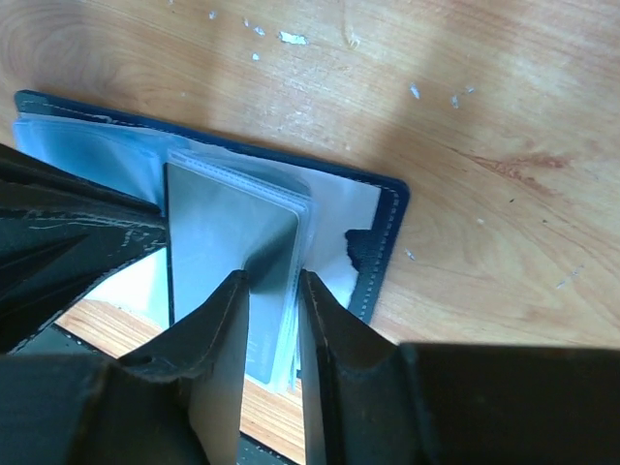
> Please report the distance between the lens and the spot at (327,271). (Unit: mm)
Close to 156 millimetres.
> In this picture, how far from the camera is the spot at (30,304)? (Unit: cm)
The spot at (30,304) sits about 13.3 centimetres away.
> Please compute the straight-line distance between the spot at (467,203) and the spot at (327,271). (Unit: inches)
They're about 2.1 inches apart.
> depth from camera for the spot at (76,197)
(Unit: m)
About 0.127 metres from the camera.
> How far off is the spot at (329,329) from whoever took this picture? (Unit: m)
0.090 metres from the camera.
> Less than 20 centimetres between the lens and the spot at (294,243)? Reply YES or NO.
YES.
